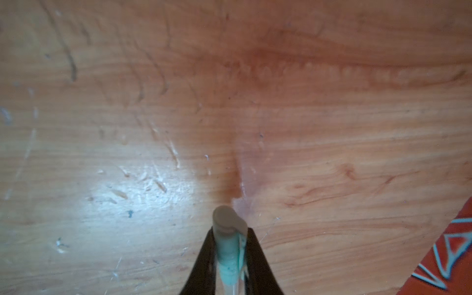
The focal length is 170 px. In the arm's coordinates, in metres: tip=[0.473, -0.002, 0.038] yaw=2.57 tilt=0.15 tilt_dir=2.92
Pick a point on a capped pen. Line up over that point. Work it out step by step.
Capped pen: pixel (227, 245)
Where the gripper would land: (229, 237)
Gap right in the image ≈ -0.003 m
Gap up in the image ≈ 0.008 m (measured in the arm's xy plane; from this camera angle, the point appears below the landing spot)
Image right, in the arm's axes = (cos(yaw), sin(yaw)) = (cos(2.57), sin(2.57)) = (-0.841, 0.541)
Image up, in the arm's axes = (-sin(yaw), cos(yaw)) = (-0.541, -0.841)
Move = gap right × image right + gap up × image up = -0.003 × (-0.841, 0.541) + 0.008 × (-0.541, -0.841) = (-0.002, -0.008) m
Target = tip + move = (0.473, -0.002) + (-0.002, -0.008) = (0.471, -0.010) m
Length of the move = √((-0.002)² + (-0.008)²) = 0.008 m
Lined up already (within 0.02 m)? 0.008 < 0.02, so yes
